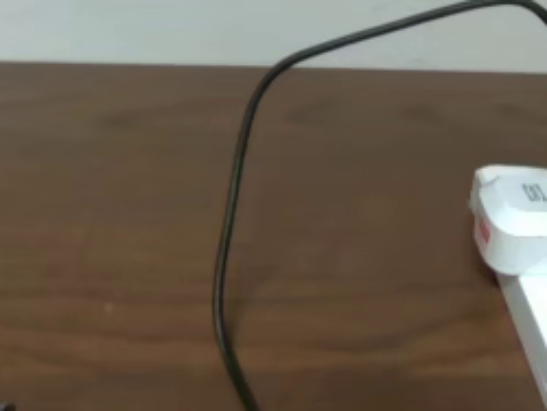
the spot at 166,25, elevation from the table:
3.4 centimeters
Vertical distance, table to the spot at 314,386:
0.0 centimeters
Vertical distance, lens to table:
24.4 centimeters
